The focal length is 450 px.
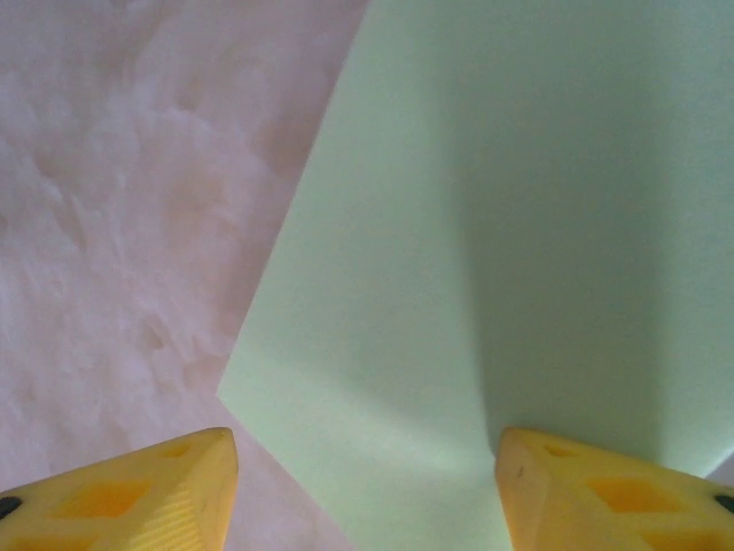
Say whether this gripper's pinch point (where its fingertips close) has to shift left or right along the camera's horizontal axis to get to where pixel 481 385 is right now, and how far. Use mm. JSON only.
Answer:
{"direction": "right", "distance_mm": 24}

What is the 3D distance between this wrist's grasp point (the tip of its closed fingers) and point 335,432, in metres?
0.027

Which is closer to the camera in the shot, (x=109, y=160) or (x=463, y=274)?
(x=463, y=274)

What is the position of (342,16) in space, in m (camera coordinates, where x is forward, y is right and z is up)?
(0.103, -0.006, 0.061)

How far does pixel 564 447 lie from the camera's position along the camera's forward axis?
8.0cm

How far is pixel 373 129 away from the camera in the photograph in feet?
0.336

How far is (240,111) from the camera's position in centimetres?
12.4

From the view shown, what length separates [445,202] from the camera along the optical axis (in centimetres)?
9.5

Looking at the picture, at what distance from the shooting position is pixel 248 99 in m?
0.122

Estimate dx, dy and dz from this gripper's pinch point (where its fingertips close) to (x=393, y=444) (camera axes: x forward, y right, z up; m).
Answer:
(0.016, 0.006, -0.005)

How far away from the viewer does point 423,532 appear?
0.353 ft

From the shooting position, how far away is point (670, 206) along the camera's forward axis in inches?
2.94

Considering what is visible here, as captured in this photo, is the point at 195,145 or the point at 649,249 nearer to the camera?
the point at 649,249

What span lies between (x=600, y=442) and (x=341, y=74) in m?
0.095

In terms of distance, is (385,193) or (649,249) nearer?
(649,249)

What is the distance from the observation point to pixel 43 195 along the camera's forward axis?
0.189 meters

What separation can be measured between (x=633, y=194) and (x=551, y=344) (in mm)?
31

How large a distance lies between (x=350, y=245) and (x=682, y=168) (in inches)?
2.65

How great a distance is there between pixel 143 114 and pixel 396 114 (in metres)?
0.094

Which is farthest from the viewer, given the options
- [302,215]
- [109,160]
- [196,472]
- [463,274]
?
[109,160]

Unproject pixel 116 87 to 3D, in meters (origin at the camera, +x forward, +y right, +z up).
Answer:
(0.153, -0.086, 0.066)

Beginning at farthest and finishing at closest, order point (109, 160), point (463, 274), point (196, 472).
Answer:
point (109, 160)
point (463, 274)
point (196, 472)

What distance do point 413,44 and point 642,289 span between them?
0.218 ft

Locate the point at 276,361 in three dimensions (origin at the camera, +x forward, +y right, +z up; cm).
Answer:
(12.7, -2.5, -2.3)

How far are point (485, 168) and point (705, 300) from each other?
44mm

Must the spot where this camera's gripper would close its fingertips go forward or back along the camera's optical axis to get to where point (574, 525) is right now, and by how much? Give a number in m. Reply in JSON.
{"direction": "back", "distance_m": 0.030}

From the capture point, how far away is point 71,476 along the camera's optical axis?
7.0cm
